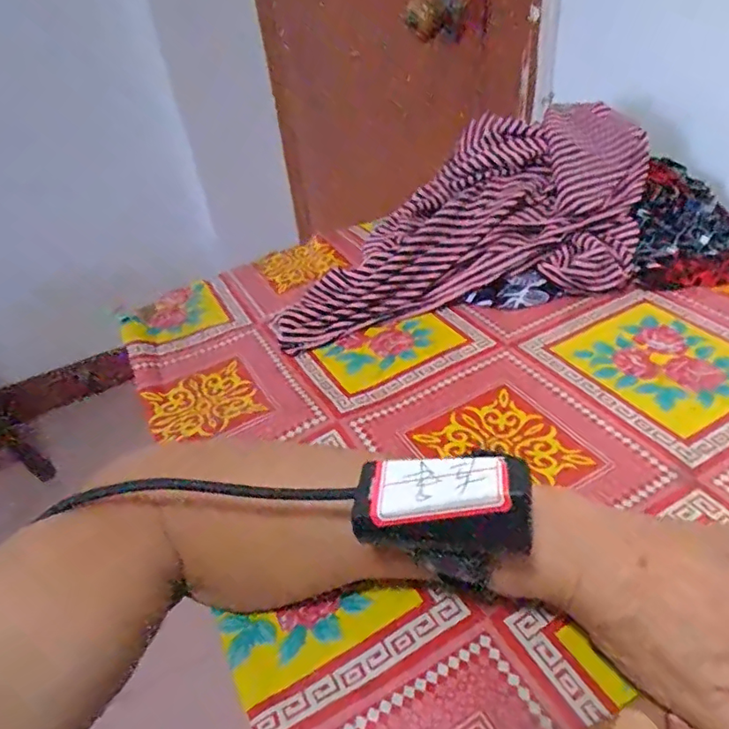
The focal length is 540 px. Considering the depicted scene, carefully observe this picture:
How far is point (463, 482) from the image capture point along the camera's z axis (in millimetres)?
206

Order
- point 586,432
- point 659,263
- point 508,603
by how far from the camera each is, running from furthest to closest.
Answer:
point 659,263 → point 586,432 → point 508,603

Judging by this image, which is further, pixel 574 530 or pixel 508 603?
pixel 508 603

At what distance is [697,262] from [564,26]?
333 mm

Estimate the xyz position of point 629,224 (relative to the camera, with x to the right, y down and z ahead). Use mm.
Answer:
(229, -121, 469)

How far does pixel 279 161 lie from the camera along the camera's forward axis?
58.1 centimetres

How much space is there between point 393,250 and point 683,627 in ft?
1.12

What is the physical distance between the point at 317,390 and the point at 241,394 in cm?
5.8

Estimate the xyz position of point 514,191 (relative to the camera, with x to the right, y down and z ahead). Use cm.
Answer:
(13.2, -15.2, 47.8)

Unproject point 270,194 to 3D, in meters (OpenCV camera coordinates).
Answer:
(-0.107, -0.194, 0.619)

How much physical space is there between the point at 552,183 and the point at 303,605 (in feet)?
1.30

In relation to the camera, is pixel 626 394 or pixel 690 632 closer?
pixel 690 632

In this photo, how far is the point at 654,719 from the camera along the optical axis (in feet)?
0.72

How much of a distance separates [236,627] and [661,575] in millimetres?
197

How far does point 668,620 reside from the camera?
211 millimetres

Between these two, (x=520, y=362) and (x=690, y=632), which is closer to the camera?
(x=690, y=632)

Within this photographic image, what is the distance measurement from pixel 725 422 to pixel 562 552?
0.618ft

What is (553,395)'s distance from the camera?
37.5 centimetres

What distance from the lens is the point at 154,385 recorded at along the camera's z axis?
42.6cm

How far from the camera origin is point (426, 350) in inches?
17.02

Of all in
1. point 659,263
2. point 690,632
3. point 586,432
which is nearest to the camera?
point 690,632

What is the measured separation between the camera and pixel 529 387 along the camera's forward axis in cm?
38.5

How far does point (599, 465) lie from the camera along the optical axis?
326mm
